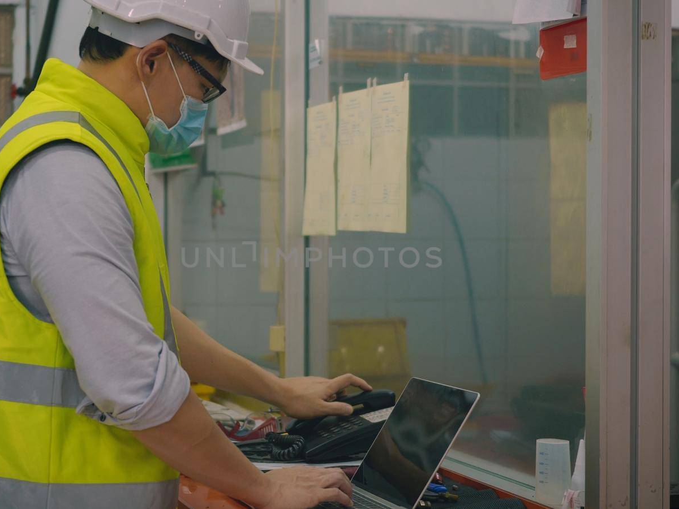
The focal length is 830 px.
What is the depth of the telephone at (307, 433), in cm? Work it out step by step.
Opposite edges: (250, 459), (396, 394)
Real size across the view ≈ 28.7 cm
Apparent size = √((396 - 250)² + (459 - 394)²) = 160 px
Depth = focal length × real size / apparent size = 830 × 28.7 / 160 = 148.9 cm
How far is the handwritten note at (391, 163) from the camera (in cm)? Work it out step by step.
Opposite edges: (390, 83), (389, 233)
Real size across the view ≈ 31.2 cm
Apparent size = √((390 - 389)² + (233 - 83)²) = 150 px
Depth = focal length × real size / apparent size = 830 × 31.2 / 150 = 172.6 cm
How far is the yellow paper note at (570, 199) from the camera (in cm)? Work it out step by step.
Opposite edges: (567, 102), (567, 296)
Real size across the view ≈ 30.4 cm
Apparent size = 296 - 102 = 194 px
Depth = focal length × real size / apparent size = 830 × 30.4 / 194 = 130.1 cm
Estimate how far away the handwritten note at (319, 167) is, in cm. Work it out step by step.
Opposite edges: (321, 103), (320, 235)
Real size across the view ≈ 31.8 cm
Apparent size = √((321 - 320)² + (235 - 103)²) = 132 px
Depth = focal length × real size / apparent size = 830 × 31.8 / 132 = 200.0 cm
